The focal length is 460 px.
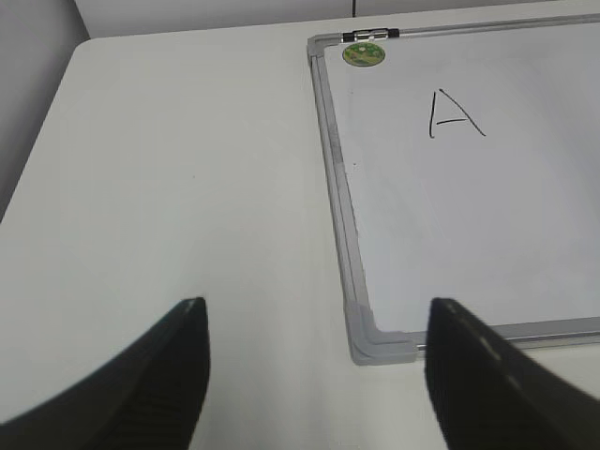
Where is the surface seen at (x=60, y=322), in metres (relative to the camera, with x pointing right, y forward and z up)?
(-0.202, 0.393, -0.095)

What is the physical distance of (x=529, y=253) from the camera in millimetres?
410

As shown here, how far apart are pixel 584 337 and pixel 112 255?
0.407 meters

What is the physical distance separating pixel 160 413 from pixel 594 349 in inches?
14.91

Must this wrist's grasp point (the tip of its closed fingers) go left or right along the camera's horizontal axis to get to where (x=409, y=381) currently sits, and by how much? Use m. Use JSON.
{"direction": "right", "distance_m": 0.080}

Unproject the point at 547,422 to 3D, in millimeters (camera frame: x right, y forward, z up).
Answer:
(36, 67, -30)

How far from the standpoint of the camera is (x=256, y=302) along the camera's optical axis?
1.300 feet

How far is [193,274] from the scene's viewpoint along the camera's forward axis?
417mm

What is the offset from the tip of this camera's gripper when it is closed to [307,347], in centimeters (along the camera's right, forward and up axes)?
(0.3, 24.9, -7.8)

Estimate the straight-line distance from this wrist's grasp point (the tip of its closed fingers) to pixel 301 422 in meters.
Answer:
0.247

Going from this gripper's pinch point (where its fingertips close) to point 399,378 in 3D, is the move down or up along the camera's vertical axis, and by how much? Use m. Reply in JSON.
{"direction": "down", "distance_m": 0.096}

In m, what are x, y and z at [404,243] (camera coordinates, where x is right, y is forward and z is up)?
(0.096, 0.423, -0.031)

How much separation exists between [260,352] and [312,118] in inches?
11.20

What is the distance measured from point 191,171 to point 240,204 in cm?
7.5

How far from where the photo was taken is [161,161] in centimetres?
50.8

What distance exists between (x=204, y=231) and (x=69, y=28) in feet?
1.462

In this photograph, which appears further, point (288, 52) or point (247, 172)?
point (288, 52)

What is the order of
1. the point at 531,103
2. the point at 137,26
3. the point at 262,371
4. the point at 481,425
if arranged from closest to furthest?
the point at 481,425 < the point at 262,371 < the point at 531,103 < the point at 137,26

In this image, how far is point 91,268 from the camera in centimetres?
42.5

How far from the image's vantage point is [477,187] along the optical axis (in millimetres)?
459

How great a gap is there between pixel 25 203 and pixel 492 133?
1.636ft

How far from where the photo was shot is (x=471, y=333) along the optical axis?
96 millimetres

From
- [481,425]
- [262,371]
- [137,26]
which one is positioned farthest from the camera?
[137,26]

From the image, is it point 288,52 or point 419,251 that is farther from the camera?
point 288,52

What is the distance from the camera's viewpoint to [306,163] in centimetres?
49.6

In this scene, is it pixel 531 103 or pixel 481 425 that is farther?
pixel 531 103

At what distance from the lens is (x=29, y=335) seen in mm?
387
